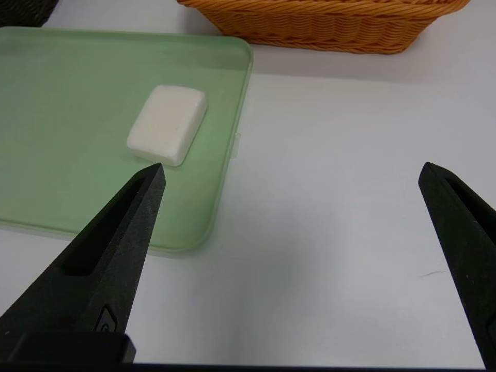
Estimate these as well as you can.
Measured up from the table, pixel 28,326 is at 24 cm.
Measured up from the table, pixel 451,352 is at 0 cm.
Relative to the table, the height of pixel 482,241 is 22 cm.
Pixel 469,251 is 21 cm above the table.
